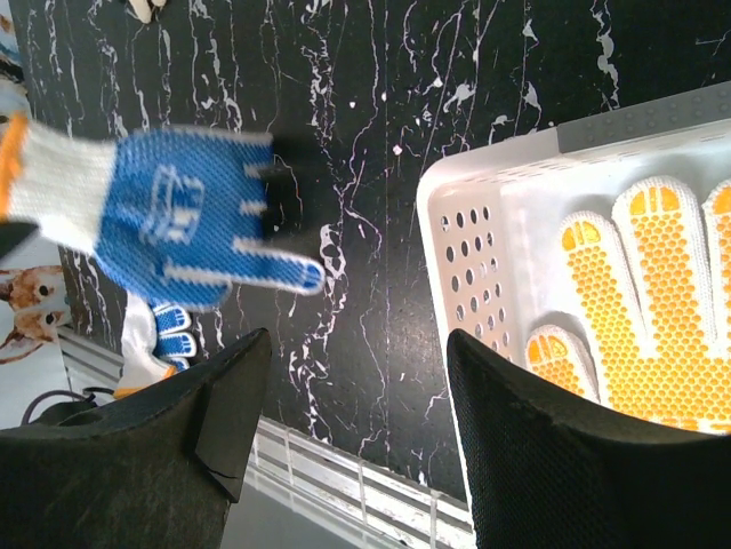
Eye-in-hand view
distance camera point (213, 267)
30.8 centimetres
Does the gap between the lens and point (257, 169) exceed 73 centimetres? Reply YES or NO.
NO
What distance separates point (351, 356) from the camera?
36.9 centimetres
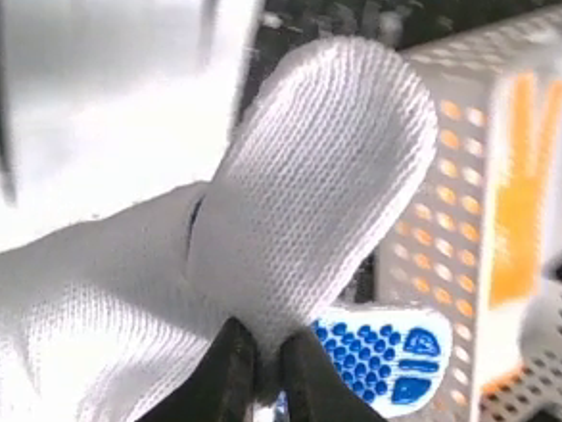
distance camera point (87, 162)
29.8 centimetres
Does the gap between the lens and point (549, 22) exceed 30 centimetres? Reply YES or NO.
YES
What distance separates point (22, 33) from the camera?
26.7 centimetres
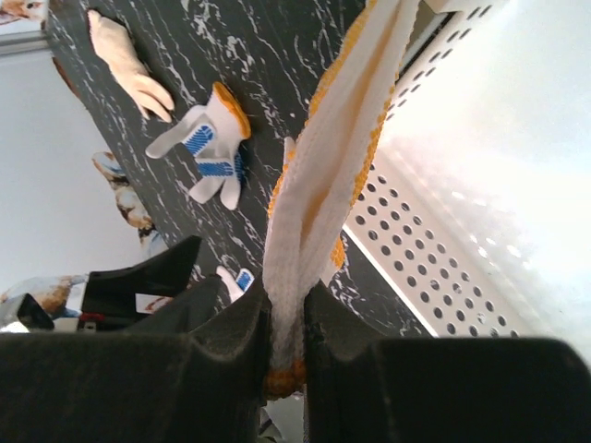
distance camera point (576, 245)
24.0 centimetres
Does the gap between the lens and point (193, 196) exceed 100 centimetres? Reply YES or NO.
NO
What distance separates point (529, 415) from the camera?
2.9 centimetres
